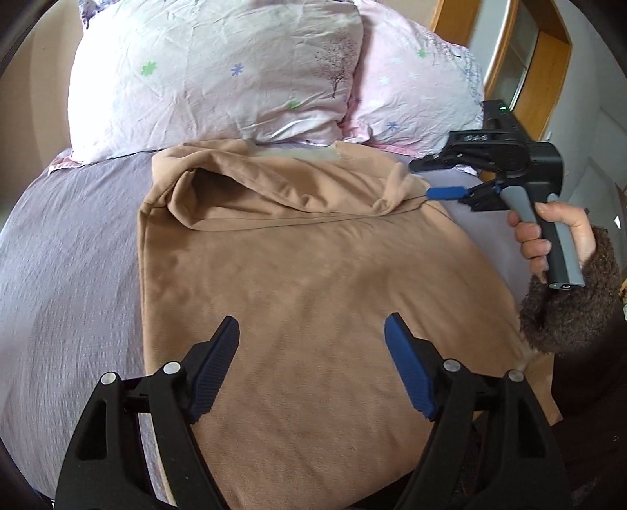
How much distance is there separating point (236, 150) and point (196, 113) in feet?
0.290

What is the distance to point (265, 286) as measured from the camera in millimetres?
186

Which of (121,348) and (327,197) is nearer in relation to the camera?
(121,348)

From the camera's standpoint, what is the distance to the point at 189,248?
190mm

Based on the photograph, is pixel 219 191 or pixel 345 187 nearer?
pixel 219 191

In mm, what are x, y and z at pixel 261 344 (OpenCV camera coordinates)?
(-33, 60, 153)

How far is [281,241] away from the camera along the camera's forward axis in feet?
0.735

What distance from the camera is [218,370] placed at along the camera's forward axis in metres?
0.082

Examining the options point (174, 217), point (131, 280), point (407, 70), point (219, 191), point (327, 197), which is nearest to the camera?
point (131, 280)

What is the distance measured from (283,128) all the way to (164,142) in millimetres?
202

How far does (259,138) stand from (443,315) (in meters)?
0.373

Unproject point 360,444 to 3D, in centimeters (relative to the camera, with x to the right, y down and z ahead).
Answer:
(3.1, 12.0, 11.6)

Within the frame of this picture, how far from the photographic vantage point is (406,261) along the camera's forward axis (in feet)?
0.810

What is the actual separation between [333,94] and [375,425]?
1.598ft

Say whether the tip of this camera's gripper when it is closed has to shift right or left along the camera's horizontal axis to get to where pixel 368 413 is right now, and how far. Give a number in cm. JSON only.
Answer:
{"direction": "right", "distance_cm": 3.9}

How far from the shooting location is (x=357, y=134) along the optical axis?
0.462 metres

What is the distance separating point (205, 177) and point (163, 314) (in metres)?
0.159

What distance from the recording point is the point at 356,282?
210 millimetres

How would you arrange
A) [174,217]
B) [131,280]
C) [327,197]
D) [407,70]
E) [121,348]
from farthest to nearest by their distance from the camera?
[407,70] > [327,197] > [174,217] > [131,280] > [121,348]

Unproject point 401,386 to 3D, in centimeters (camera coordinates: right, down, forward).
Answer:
(6.7, 9.7, 15.0)

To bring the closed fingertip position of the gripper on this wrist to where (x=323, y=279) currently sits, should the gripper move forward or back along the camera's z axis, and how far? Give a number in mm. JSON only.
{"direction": "forward", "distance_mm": 74}

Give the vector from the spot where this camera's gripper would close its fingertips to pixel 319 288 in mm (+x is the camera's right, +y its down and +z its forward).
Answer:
(7, -7, 67)

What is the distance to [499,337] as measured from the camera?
0.197 metres

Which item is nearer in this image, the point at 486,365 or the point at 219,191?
the point at 486,365

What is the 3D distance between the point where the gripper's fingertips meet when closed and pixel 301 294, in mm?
59

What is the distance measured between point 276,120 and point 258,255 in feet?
0.885

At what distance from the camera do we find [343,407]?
13.3cm
